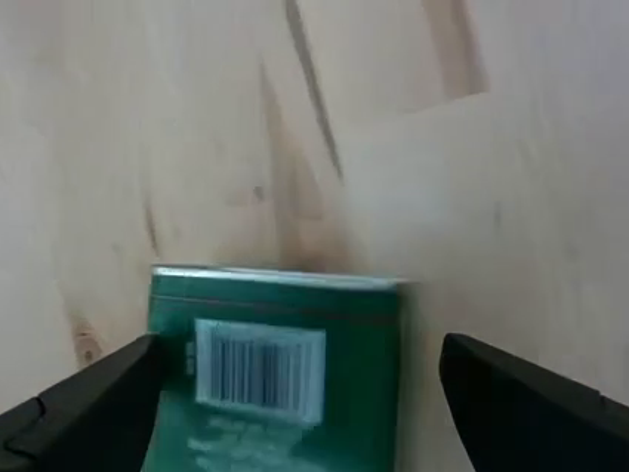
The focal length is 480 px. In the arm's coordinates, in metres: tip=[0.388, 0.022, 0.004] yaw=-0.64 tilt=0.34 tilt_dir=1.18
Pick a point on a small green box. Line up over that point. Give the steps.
Small green box: at (270, 459)
Going straight down, the gripper lands at: (302, 354)
Gap right in the picture ~ -0.007 m
Gap up in the picture ~ -0.021 m
Picture right, in the arm's axes = (cos(yaw), sin(yaw)) = (cos(-0.64), sin(-0.64)) = (0.802, -0.597)
Picture up, in the arm's axes = (-sin(yaw), cos(yaw)) = (0.597, 0.802)
Move = gap right * picture right + gap up * picture up = -0.007 * (0.802, -0.597) + (-0.021) * (0.597, 0.802) = (-0.018, -0.013) m
New position = tip + move = (0.388, 0.022) + (-0.018, -0.013) = (0.370, 0.009) m
Length of the move = sqrt((-0.018)**2 + (-0.013)**2) = 0.022 m
Lined up to begin with (within 0.02 m)? 0.022 >= 0.02, so no
